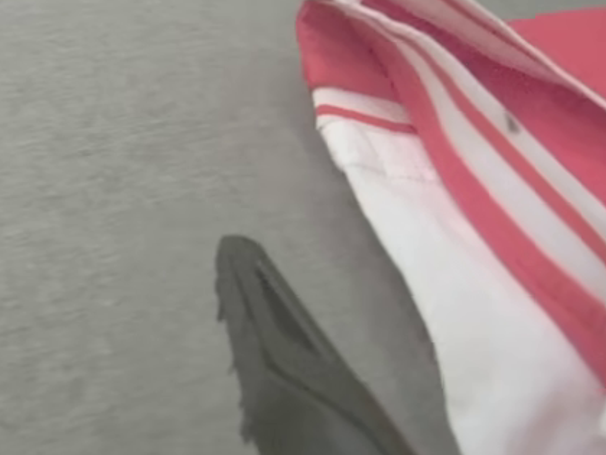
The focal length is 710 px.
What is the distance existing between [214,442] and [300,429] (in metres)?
0.069

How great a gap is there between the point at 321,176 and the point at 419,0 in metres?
0.056

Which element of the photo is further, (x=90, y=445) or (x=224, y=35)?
(x=224, y=35)

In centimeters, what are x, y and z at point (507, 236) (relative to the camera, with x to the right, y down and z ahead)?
(4.5, 0.2, 18.4)

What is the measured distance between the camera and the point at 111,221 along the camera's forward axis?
175 mm

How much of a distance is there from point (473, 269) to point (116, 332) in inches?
3.25

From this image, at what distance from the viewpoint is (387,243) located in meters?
0.185

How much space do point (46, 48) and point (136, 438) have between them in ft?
0.452

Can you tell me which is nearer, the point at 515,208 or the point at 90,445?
the point at 90,445

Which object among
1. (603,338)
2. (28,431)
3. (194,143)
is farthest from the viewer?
(194,143)

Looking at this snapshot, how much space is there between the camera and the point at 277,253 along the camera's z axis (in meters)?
0.185

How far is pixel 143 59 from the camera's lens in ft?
0.746

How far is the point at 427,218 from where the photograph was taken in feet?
0.614

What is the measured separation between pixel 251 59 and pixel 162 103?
4.2 centimetres

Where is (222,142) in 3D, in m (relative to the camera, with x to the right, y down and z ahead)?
(-0.023, -0.025, 0.209)

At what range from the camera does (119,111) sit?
20.5cm

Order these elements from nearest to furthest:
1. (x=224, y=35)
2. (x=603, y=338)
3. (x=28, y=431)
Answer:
(x=28, y=431) → (x=603, y=338) → (x=224, y=35)

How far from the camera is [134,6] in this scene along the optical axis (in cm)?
25.2

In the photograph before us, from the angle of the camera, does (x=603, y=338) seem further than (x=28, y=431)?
Yes

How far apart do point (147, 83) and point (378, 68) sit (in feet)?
0.222

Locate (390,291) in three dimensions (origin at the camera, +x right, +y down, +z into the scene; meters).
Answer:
(0.020, 0.016, 0.191)

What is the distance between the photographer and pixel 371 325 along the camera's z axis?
181 millimetres

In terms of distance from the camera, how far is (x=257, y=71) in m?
0.238
